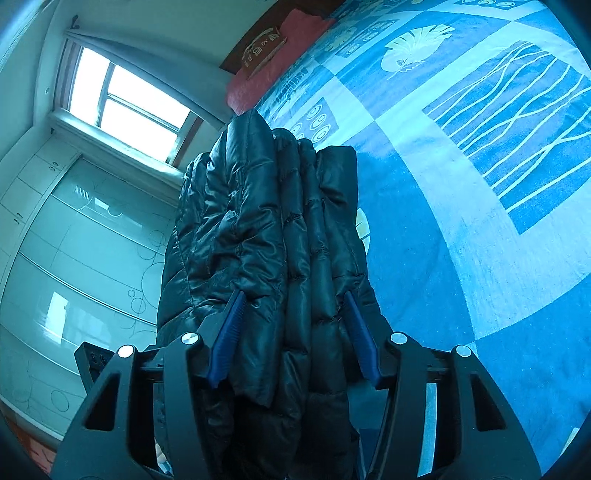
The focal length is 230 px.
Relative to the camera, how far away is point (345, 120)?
0.250 m

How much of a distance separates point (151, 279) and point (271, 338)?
2230mm

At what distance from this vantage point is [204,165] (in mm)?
194

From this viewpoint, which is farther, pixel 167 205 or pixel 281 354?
pixel 167 205

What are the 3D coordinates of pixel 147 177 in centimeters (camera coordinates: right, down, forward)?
(-151.7, -65.3, 189.9)

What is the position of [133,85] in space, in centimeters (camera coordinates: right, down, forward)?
(-148.8, -142.6, 129.5)

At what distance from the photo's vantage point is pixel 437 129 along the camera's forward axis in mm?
134

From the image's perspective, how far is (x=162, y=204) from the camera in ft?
7.245

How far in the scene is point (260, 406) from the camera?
84 millimetres

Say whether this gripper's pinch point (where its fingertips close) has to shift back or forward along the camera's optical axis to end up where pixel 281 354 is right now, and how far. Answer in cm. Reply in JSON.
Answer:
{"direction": "back", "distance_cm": 3.0}

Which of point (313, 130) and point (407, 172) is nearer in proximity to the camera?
point (407, 172)

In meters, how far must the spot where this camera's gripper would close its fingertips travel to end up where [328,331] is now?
0.029

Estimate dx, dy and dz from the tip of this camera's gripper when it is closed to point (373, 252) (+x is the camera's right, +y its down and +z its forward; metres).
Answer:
(0.053, -0.029, 0.022)

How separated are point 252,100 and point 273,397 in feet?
4.311

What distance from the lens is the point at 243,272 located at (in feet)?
0.383

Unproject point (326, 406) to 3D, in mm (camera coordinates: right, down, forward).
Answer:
(15, 82, 90)

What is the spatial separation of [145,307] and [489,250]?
2.258 metres

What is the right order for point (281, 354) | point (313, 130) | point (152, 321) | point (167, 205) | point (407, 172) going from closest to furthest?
point (281, 354) < point (407, 172) < point (313, 130) < point (152, 321) < point (167, 205)

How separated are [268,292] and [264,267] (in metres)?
0.014

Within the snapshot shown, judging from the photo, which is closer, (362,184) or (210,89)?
(362,184)

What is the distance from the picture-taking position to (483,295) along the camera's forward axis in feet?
0.263

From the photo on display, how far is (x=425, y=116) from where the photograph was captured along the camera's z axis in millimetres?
147

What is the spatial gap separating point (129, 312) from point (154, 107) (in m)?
1.877

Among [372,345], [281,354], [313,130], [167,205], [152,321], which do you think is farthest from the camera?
[167,205]

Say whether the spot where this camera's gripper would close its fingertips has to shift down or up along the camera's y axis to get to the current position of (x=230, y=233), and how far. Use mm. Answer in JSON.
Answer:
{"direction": "up", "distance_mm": 41}

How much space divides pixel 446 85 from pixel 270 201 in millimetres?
188

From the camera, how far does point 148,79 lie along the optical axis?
3.661 ft
